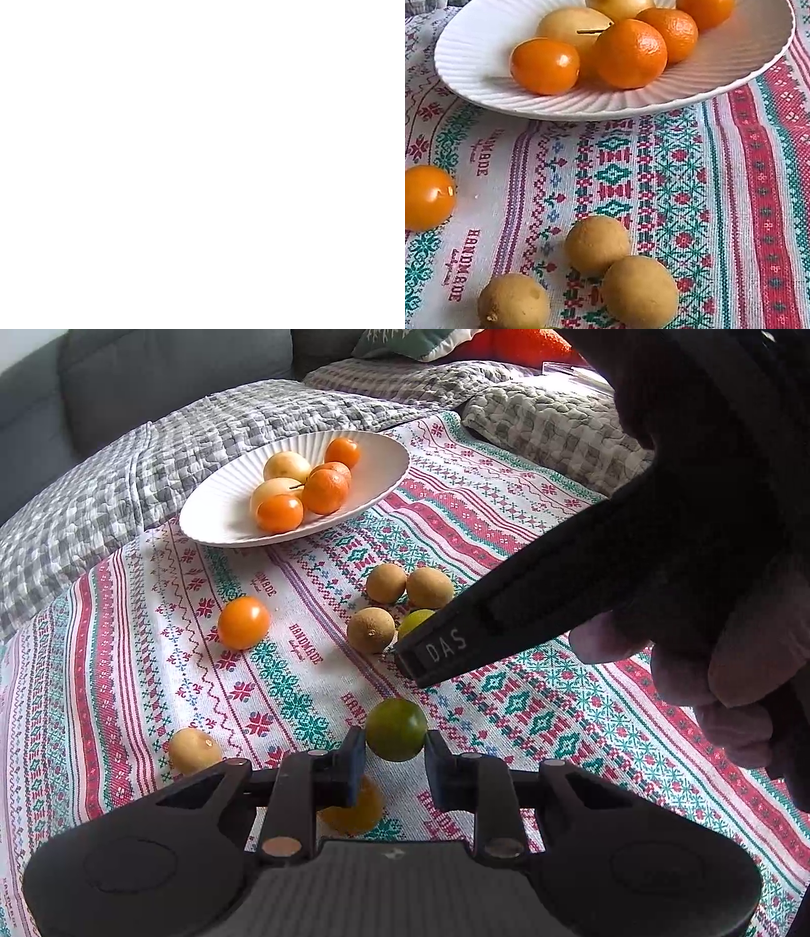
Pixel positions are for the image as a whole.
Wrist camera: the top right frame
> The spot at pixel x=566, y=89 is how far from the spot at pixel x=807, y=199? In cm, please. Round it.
13 centimeters
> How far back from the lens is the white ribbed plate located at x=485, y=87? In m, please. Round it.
0.24 meters
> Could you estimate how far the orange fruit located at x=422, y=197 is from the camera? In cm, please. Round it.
21 centimeters
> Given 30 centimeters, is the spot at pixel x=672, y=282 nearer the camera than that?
yes
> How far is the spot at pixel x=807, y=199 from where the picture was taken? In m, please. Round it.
0.19 meters
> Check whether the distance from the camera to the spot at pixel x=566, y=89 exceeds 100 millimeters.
yes
